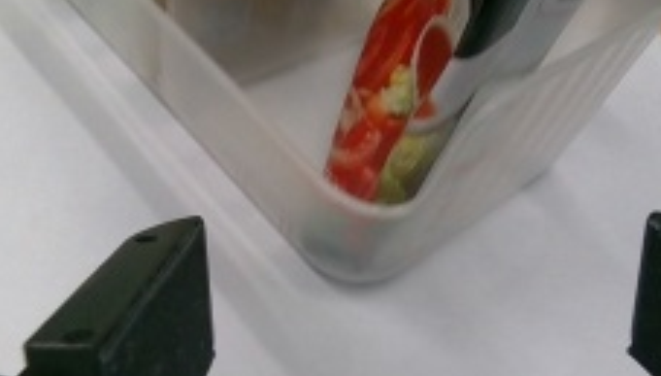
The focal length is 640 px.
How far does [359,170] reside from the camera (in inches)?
7.68

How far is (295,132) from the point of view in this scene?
25.9cm

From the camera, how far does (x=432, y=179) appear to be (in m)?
0.164

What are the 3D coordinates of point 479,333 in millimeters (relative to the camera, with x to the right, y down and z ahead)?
(51, 50, 211)

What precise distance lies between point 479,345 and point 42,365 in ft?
0.545

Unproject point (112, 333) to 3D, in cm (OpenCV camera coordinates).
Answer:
(-2.3, 1.5, 6.8)

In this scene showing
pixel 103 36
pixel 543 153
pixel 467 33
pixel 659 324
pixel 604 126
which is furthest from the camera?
pixel 604 126

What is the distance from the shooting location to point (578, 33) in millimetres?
245

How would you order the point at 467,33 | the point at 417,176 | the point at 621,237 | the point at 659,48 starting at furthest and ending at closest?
the point at 659,48
the point at 621,237
the point at 417,176
the point at 467,33

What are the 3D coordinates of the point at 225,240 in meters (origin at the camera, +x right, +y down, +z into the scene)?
(-0.036, 0.018, 0.221)

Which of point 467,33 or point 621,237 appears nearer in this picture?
point 467,33

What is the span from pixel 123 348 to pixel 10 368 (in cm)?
13.4

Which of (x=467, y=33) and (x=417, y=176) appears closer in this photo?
(x=467, y=33)

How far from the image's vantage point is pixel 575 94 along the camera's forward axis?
7.67 inches

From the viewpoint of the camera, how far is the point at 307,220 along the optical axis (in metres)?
0.196

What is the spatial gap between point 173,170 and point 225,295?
5.6 cm

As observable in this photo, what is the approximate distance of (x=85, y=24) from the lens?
282 millimetres

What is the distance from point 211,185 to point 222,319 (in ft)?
0.182

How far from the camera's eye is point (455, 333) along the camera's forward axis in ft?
0.688

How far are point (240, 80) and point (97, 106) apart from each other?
0.184 feet

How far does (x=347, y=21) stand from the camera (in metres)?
0.285

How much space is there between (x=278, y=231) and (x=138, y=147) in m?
0.064

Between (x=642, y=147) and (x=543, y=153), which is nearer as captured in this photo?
(x=543, y=153)
